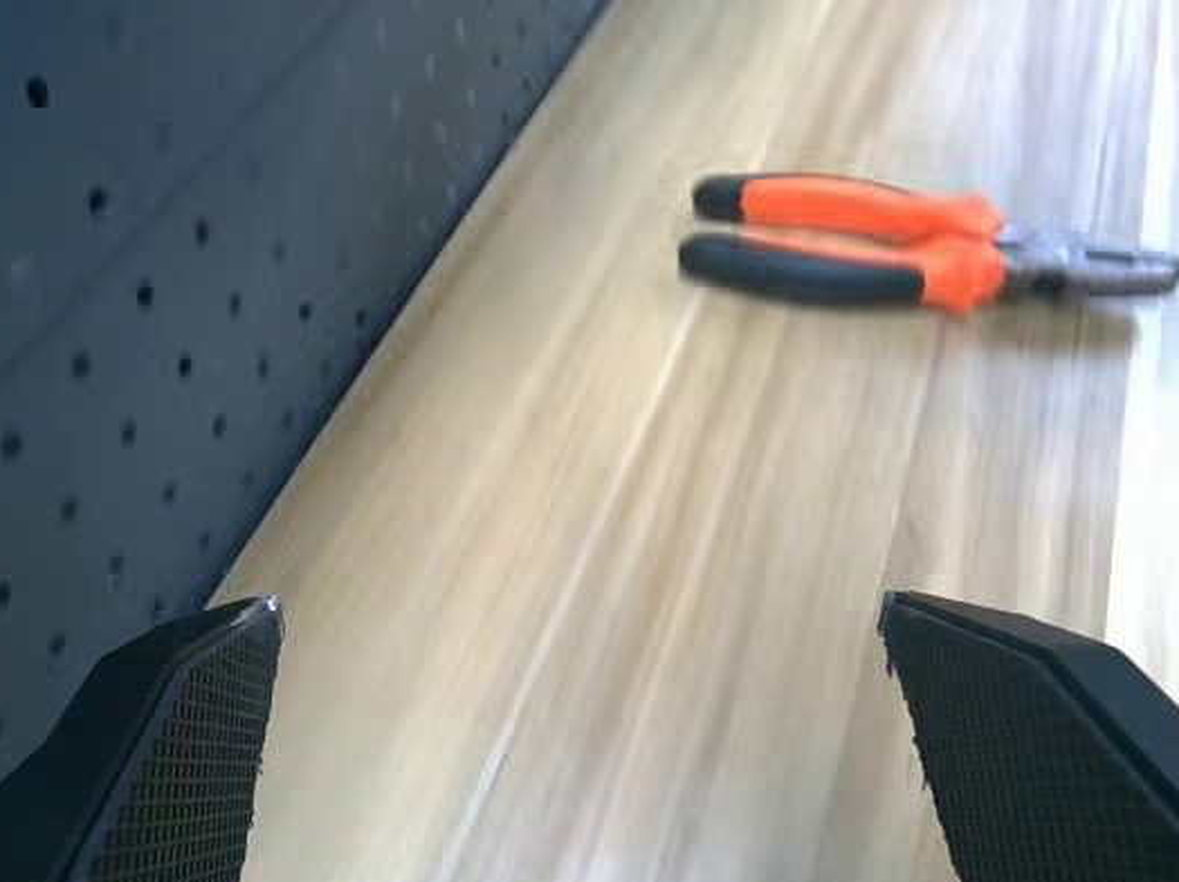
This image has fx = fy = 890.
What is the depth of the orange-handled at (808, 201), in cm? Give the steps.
Real size: about 9.7 cm
Edge pixels: (697, 188), (1002, 226)
Size in pixels = sqrt((1002 - 697)^2 + (226 - 188)^2) = 307 px
Depth = focal length * real size / size in pixels = 890 * 9.7 / 307 = 28.1 cm
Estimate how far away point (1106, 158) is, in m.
0.30
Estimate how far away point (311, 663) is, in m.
0.24
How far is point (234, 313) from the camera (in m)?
0.23
